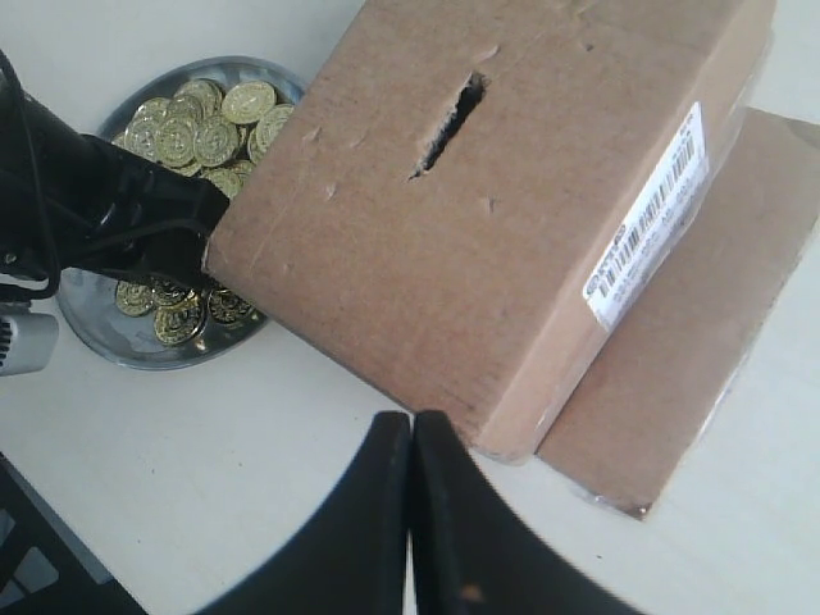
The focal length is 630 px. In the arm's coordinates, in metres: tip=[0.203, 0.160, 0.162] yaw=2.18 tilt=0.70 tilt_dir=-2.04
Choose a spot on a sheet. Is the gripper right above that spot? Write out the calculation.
Sheet: pixel (692, 322)
Going straight down, the gripper lands at: (506, 449)
Gap right in the image ~ 0.066 m
Gap up in the image ~ 0.055 m
Image right, in the arm's axes = (cos(yaw), sin(yaw)) = (cos(2.18), sin(2.18)) = (-0.572, 0.820)
Image up, in the arm's axes = (-sin(yaw), cos(yaw)) = (-0.820, -0.572)
Move = gap right * image right + gap up * image up = 0.066 * (-0.572, 0.820) + 0.055 * (-0.820, -0.572) = (-0.083, 0.023) m
New position = tip + move = (0.203, 0.160) + (-0.083, 0.023) = (0.120, 0.183) m
Distance to move = sqrt((-0.083)**2 + 0.023**2) = 0.086 m
Lined up (within 0.02 m)? 0.086 >= 0.02, so no
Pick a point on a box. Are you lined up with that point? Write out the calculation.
Box: pixel (513, 256)
Going straight down, the gripper lands at: (506, 449)
Gap right in the image ~ 0.007 m
Gap up in the image ~ 0.061 m
Image right, in the arm's axes = (cos(yaw), sin(yaw)) = (cos(2.18), sin(2.18)) = (-0.572, 0.820)
Image up, in the arm's axes = (-sin(yaw), cos(yaw)) = (-0.820, -0.572)
Move = gap right * image right + gap up * image up = 0.007 * (-0.572, 0.820) + 0.061 * (-0.820, -0.572) = (-0.054, -0.029) m
New position = tip + move = (0.203, 0.160) + (-0.054, -0.029) = (0.149, 0.131) m
Distance to move = sqrt((-0.054)**2 + (-0.029)**2) = 0.061 m
Lined up (within 0.02 m)? 0.061 >= 0.02, so no
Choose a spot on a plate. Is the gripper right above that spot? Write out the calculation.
Plate: pixel (90, 322)
Going straight down, the gripper lands at: (506, 449)
Gap right in the image ~ -0.266 m
Gap up in the image ~ 0.068 m
Image right, in the arm's axes = (cos(yaw), sin(yaw)) = (cos(2.18), sin(2.18)) = (-0.572, 0.820)
Image up, in the arm's axes = (-sin(yaw), cos(yaw)) = (-0.820, -0.572)
Move = gap right * image right + gap up * image up = -0.266 * (-0.572, 0.820) + 0.068 * (-0.820, -0.572) = (0.096, -0.257) m
New position = tip + move = (0.203, 0.160) + (0.096, -0.257) = (0.299, -0.097) m
Distance to move = sqrt(0.096**2 + (-0.257)**2) = 0.274 m
Lined up (within 0.02 m)? 0.274 >= 0.02, so no
